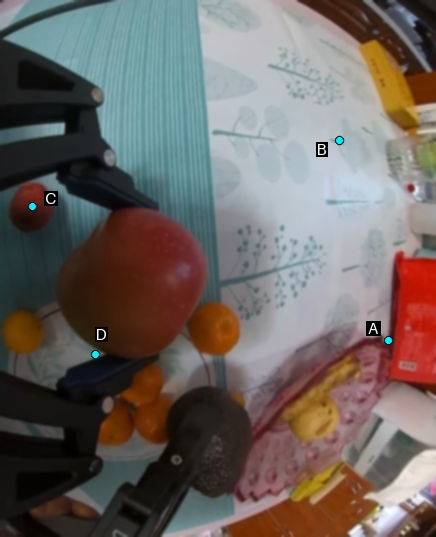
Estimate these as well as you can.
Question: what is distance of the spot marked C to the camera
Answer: About 10.3 cm.

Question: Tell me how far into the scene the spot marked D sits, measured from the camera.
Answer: About 15.9 cm.

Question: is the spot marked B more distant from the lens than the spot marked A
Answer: No.

